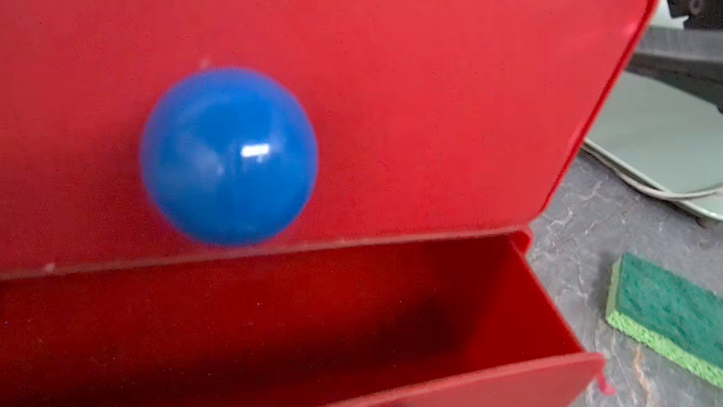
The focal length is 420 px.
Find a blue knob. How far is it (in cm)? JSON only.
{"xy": [230, 138], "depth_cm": 6.5}
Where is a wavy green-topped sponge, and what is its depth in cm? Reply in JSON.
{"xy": [698, 329], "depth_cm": 29.9}
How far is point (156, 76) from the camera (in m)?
0.069
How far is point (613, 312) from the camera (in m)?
0.307
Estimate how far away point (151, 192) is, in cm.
7.0
